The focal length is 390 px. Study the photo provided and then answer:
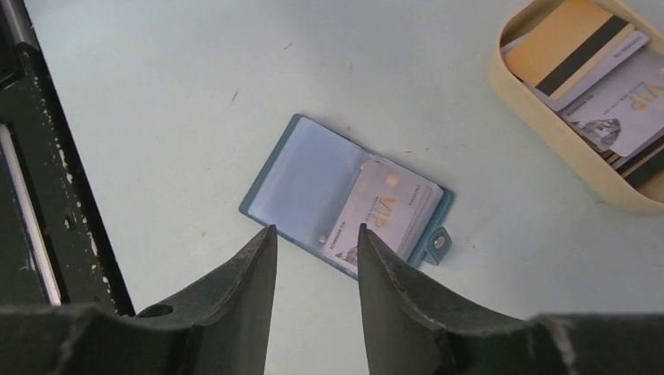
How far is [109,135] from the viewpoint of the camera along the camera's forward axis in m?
0.378

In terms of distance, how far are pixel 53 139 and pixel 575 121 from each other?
1.564 ft

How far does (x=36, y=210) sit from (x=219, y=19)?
0.874 ft

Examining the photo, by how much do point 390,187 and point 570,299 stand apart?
6.43 inches

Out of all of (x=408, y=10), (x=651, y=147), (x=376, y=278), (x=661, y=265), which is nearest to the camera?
(x=376, y=278)

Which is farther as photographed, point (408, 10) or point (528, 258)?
point (408, 10)

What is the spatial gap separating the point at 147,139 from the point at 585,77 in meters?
0.380

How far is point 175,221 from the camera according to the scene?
1.150 ft

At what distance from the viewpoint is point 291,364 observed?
313mm

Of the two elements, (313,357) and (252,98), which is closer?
(313,357)

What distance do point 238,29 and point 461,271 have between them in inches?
12.18

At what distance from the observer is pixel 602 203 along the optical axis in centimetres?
31.0

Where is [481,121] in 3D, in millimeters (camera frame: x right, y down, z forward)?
(129, -57, 335)

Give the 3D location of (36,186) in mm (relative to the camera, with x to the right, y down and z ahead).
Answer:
(-297, -1, 374)

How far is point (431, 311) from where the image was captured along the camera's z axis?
0.074 meters

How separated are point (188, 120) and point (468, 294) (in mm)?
298

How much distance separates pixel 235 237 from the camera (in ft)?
1.118

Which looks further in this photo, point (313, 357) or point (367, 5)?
point (367, 5)

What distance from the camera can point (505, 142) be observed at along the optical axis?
329 mm

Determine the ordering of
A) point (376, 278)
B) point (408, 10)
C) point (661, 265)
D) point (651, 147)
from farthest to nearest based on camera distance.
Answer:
point (408, 10)
point (661, 265)
point (651, 147)
point (376, 278)

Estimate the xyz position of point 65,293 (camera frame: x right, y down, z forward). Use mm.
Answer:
(-251, 100, 348)

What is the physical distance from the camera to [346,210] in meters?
0.319

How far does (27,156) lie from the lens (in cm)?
38.2
